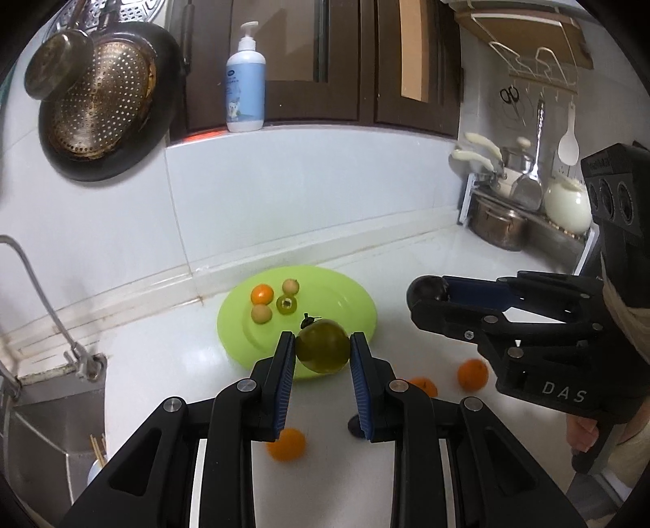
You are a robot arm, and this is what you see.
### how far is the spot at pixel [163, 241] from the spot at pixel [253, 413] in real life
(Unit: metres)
About 0.344 m, straight-line.

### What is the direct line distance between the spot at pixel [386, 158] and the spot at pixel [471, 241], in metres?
The distance is about 0.339 m.

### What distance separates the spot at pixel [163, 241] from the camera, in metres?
Its depth is about 0.320 m.

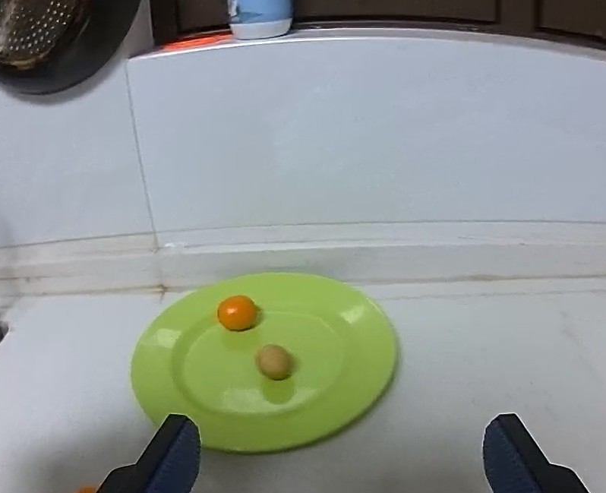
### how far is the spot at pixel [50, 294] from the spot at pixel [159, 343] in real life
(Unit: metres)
About 0.222 m, straight-line.

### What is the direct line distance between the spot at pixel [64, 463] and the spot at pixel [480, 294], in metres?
The distance is about 0.412 m.

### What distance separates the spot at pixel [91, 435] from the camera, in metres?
Its depth is about 0.319 m.

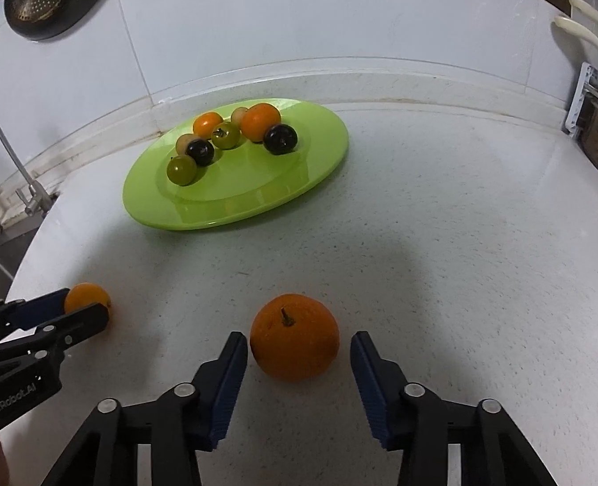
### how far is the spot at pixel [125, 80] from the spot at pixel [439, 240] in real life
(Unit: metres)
About 0.420 m, straight-line.

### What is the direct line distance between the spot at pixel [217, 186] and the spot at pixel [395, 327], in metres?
The distance is about 0.176 m.

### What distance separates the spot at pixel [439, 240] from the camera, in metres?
Its depth is about 0.169 m.

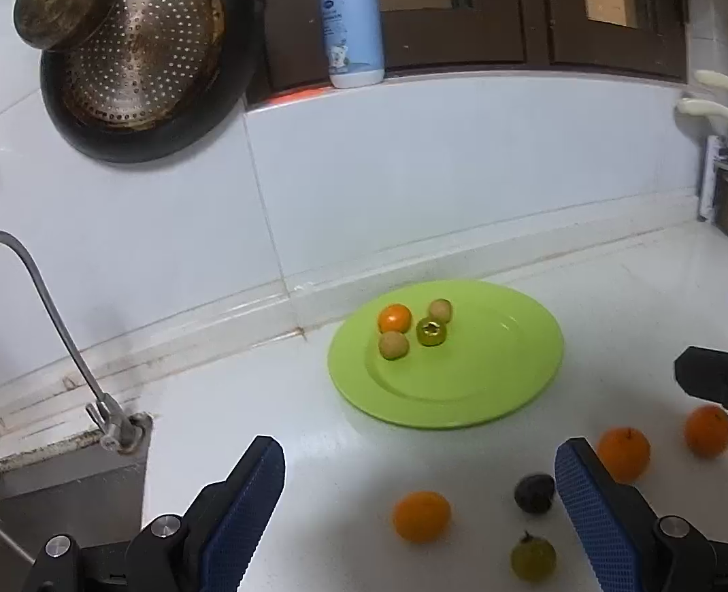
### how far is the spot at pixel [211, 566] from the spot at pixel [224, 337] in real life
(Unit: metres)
About 0.411 m, straight-line.

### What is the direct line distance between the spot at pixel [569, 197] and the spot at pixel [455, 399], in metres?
The distance is about 0.352 m.

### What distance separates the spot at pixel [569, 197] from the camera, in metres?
Its depth is about 0.512 m.

